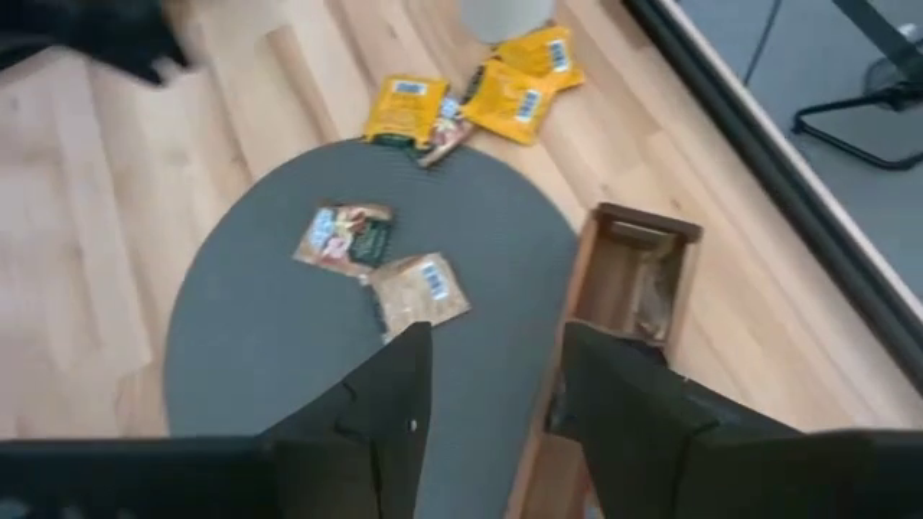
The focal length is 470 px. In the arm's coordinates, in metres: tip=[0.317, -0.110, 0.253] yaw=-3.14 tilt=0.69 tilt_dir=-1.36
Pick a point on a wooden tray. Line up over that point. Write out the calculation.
Wooden tray: pixel (628, 290)
Where the gripper would land: (529, 389)
Offset right in the picture ≈ 0.078 m
Offset up in the picture ≈ 0.073 m
Picture right, in the arm's axes = (cos(yaw), sin(yaw)) = (cos(-3.14), sin(-3.14)) = (-1.000, -0.002)
Picture up, in the arm's axes = (-sin(yaw), cos(yaw)) = (0.002, -1.000)
Move = offset right × picture right + offset up × picture up = 0.078 × (-1.000, -0.002) + 0.073 × (0.002, -1.000) = (-0.078, -0.073) m
Target = tip + move = (0.317, -0.110) + (-0.078, -0.073) = (0.239, -0.183) m
Distance to move = √((-0.078)² + (-0.073)²) = 0.107 m
Already lined up (within 0.02 m)? 0.107 ≥ 0.02, so no
